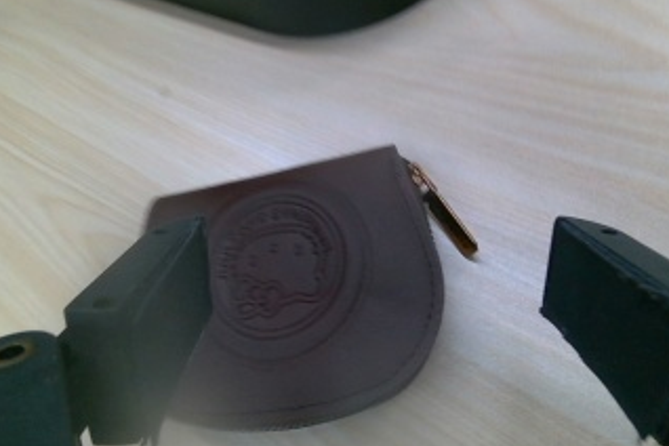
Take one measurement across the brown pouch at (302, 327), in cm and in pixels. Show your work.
True size ≈ 8.3 cm
Opposite edges: (268, 176), (323, 420)
Size in the image = √((323 - 268)² + (420 - 176)²) = 250 px
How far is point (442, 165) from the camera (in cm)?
17.9
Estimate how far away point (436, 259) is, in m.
0.14
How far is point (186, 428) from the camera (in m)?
0.17
